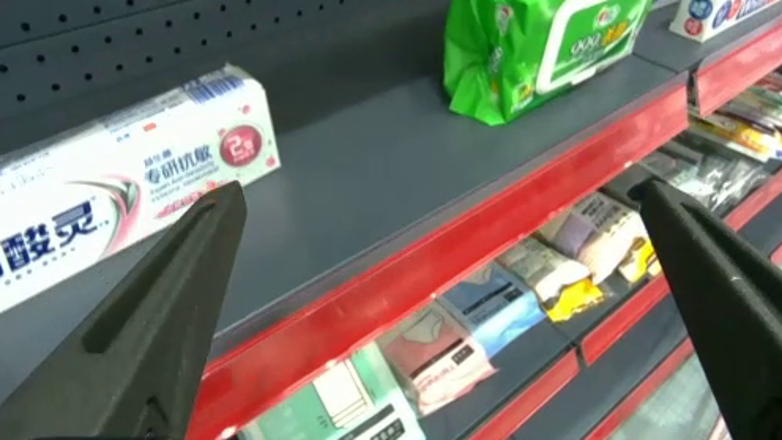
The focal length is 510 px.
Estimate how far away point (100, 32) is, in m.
0.425
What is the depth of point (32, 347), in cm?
25.6
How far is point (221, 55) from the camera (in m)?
0.493
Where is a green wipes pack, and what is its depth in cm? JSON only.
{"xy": [551, 16], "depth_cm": 33.6}
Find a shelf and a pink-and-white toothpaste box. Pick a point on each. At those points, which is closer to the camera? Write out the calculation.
Shelf: at (377, 134), depth ≈ 38.2 cm
Pink-and-white toothpaste box: at (95, 196), depth ≈ 27.9 cm
Depths: 27.9 < 38.2
Answer: pink-and-white toothpaste box
